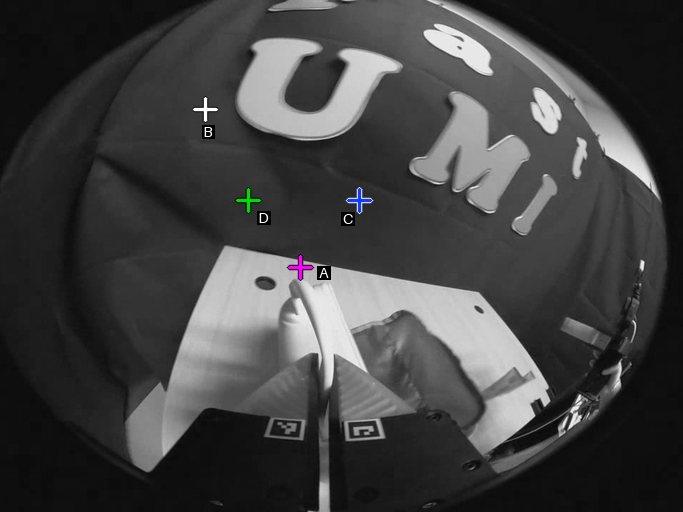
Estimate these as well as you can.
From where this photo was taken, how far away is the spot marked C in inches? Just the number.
19.8
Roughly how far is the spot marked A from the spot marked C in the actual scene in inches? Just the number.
10.2
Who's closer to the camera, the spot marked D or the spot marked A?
spot marked D
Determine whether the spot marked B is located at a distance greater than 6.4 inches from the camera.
Yep
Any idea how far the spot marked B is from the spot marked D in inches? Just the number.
10.1
